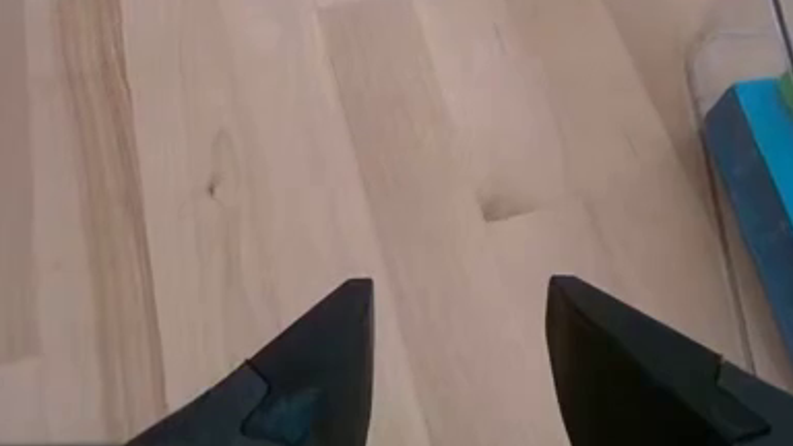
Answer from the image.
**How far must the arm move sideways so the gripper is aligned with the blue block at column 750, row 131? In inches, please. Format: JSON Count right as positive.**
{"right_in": 5.0}

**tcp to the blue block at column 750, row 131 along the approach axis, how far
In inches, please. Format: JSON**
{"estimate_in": 6.6}

